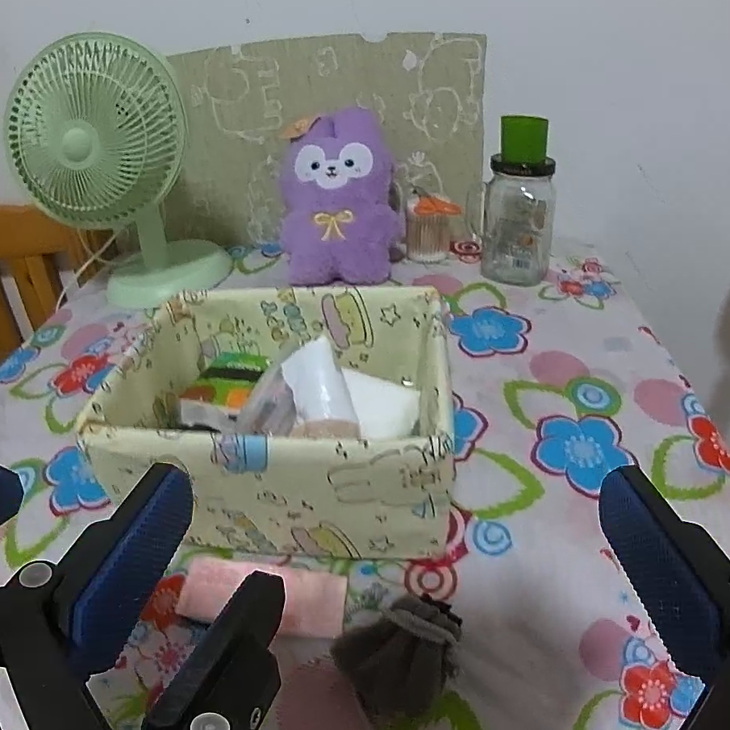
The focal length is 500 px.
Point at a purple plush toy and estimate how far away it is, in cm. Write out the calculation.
Position in the image: (342, 224)
Opposite edges: (283, 196), (388, 195)
Apparent size = sqrt((388 - 283)**2 + (196 - 195)**2) = 105 px
True size ~ 12.2 cm
Depth = focal length * true size / apparent size = 500 * 12.2 / 105 = 58.1 cm
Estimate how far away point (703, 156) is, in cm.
59.3
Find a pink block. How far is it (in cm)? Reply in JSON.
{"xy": [315, 595], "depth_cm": 23.6}
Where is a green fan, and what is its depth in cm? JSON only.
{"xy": [96, 123], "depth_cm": 38.4}
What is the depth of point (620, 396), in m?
0.379
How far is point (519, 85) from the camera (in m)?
0.569
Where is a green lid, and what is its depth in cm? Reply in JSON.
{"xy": [521, 133], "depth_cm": 47.6}
